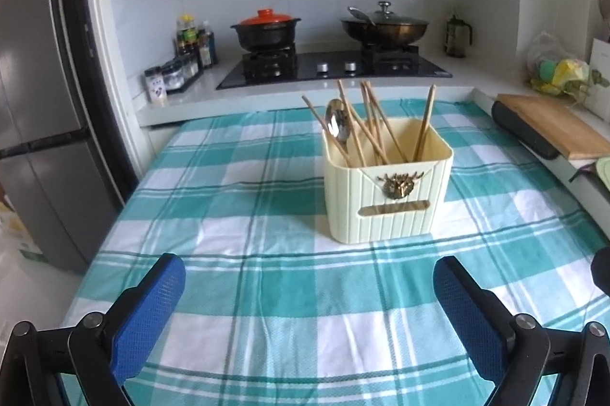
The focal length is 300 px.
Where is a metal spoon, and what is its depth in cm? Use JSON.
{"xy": [338, 122], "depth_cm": 41.8}
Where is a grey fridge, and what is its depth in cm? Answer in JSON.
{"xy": [63, 109], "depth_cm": 70.5}
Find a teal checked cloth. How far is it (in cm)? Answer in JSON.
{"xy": [287, 321], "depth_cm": 30.5}
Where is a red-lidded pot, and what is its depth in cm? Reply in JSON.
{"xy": [266, 31], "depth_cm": 90.0}
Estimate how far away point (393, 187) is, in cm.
34.4
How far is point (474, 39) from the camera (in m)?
1.029
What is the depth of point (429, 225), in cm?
38.9
